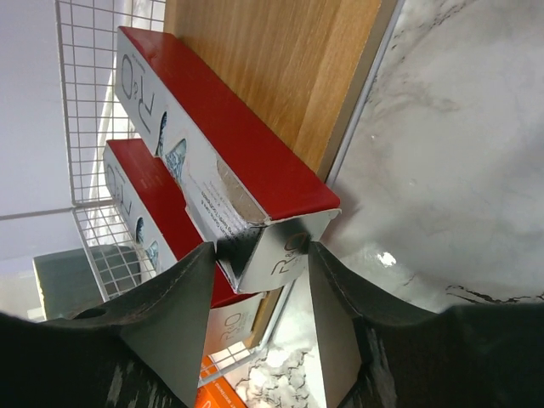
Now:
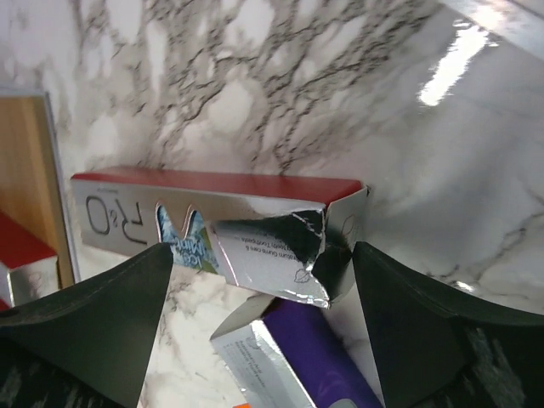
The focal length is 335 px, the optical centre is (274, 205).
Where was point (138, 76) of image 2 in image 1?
out of view
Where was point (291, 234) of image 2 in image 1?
moved
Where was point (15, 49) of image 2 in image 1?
out of view
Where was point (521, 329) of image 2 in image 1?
on the gripper
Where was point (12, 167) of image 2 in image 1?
out of view
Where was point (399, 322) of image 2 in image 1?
on the gripper
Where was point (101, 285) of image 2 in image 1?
on the gripper
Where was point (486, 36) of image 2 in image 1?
out of view
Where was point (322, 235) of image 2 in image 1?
moved
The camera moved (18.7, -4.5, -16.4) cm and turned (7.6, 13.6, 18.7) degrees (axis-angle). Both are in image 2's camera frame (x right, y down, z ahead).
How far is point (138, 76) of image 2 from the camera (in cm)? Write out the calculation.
In image 1: out of view, so can't triangulate
Depth by eye ≈ 21.3 cm
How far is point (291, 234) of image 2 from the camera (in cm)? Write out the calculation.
In image 1: it moved, so can't triangulate
Depth by eye ≈ 12.9 cm
